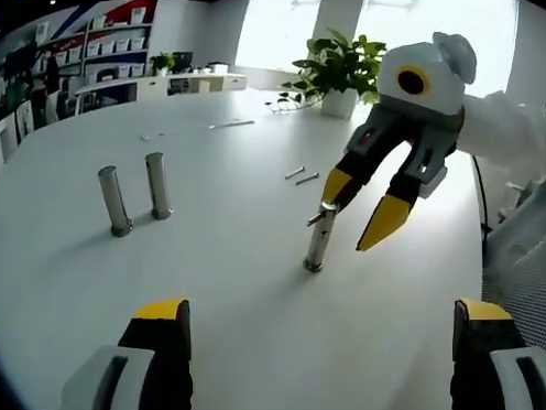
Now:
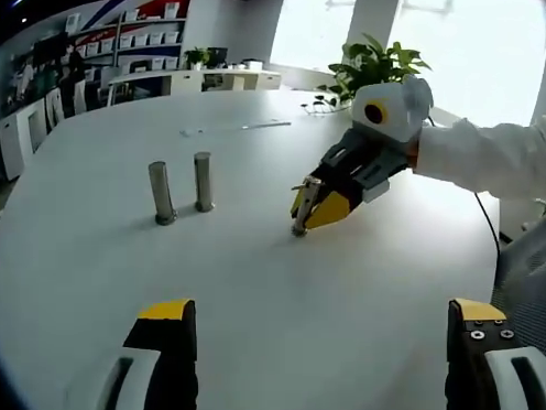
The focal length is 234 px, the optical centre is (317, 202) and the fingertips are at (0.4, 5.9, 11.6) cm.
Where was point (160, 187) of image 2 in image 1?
[111, 194]
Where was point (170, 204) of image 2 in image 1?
[124, 213]
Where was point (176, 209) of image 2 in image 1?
[132, 219]
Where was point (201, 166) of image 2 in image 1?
[154, 169]
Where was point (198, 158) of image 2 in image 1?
[150, 160]
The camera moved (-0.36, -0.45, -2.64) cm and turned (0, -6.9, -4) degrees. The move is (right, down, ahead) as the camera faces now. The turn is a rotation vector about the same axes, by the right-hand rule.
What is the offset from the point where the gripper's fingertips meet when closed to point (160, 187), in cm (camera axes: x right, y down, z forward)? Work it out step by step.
Same point in image 1: (111, 194)
Lens distortion: too large to triangulate
Depth ≈ 19.3 cm
Right of the camera ≈ -15.5 cm
Down from the camera ≈ -1.5 cm
Offset = (right, down, depth) − fingertips = (-15.5, -1.5, 19.3) − (0.4, 5.9, 11.6) = (-15.9, -7.4, 7.7) cm
Between the fingers? no
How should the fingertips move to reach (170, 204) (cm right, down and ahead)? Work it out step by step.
Same point in image 1: (124, 213)
Lens distortion: too large to triangulate
Depth ≈ 21.1 cm
Right of the camera ≈ -15.6 cm
Down from the camera ≈ 0.2 cm
Offset = (right, down, depth) − fingertips = (-15.6, 0.2, 21.1) − (0.4, 5.9, 11.6) = (-16.0, -5.7, 9.5) cm
Between the fingers? no
